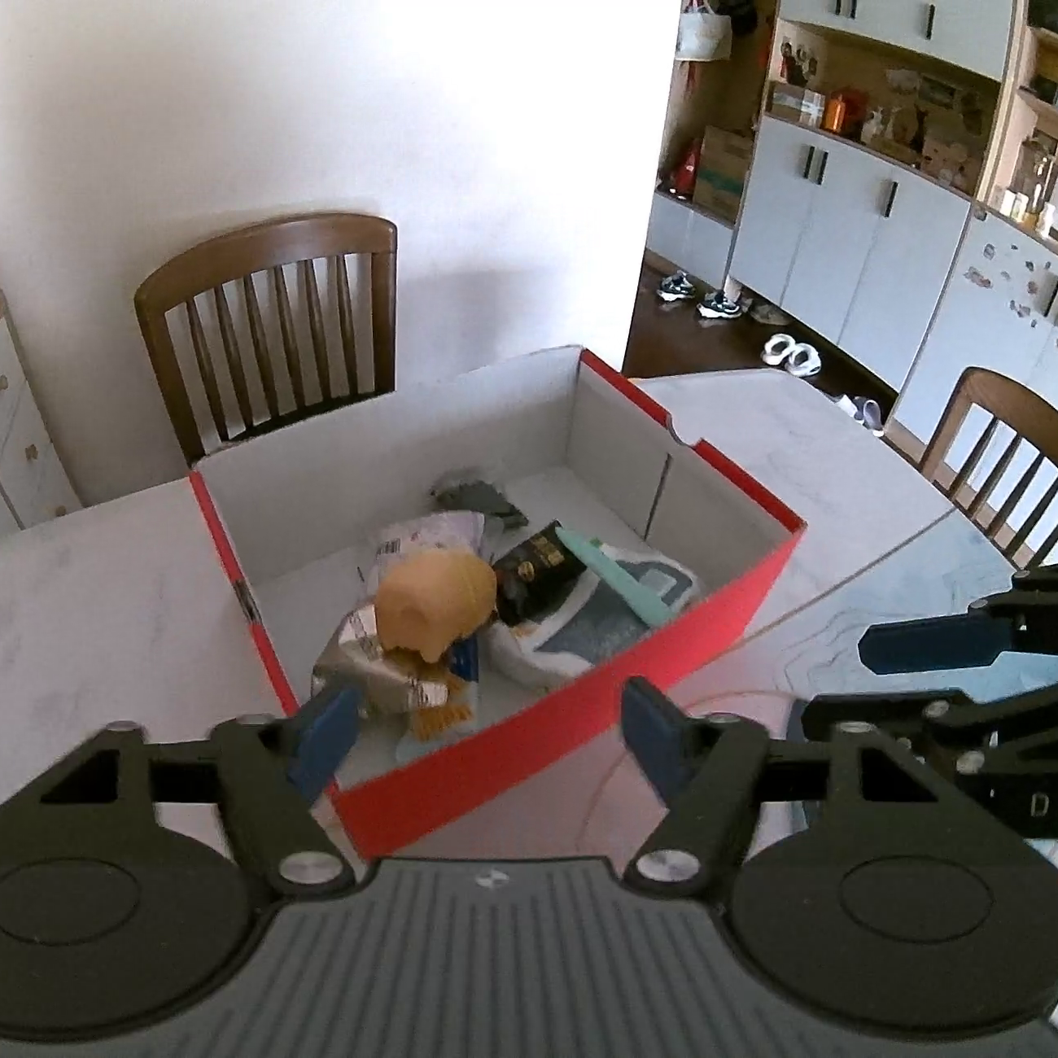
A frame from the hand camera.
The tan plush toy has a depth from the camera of 28.1 cm.
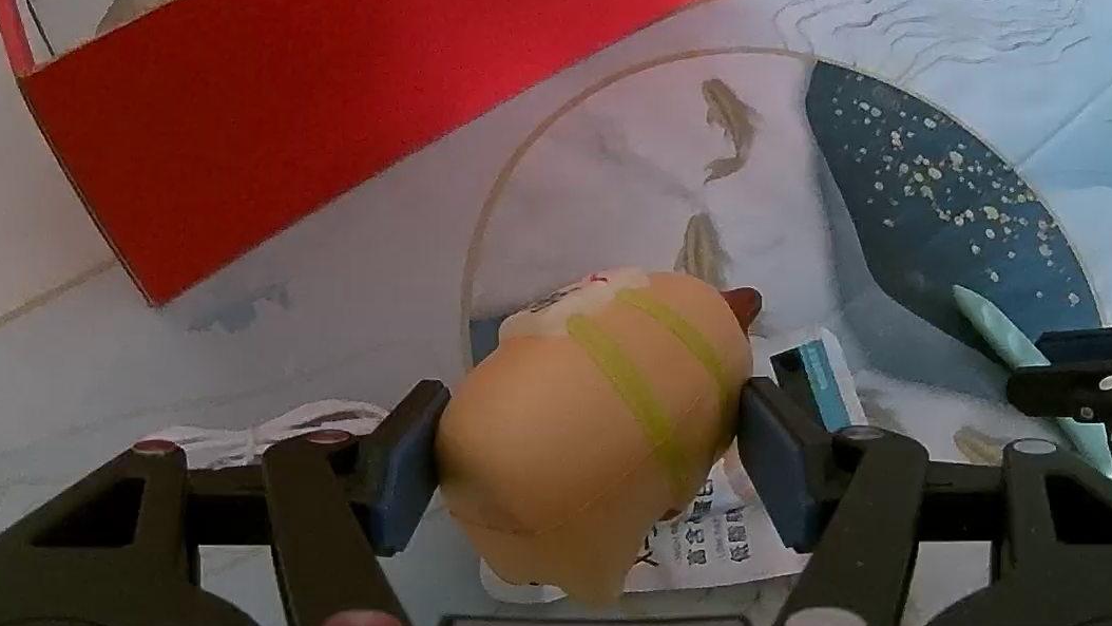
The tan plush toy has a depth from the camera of 12.1 cm.
